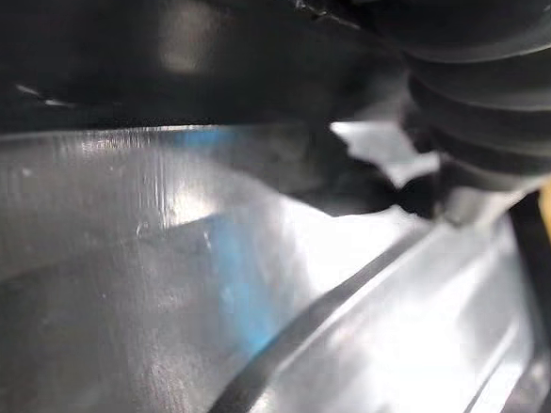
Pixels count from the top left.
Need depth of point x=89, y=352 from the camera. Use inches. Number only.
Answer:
2.4
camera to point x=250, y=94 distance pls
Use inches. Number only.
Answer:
2.8
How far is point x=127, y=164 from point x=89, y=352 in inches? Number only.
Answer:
1.7
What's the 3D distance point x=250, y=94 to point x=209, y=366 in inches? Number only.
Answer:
2.7
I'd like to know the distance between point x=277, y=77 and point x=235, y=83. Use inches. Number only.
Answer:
0.4
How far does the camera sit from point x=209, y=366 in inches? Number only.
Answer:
2.9
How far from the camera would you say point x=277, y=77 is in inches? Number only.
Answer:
2.6
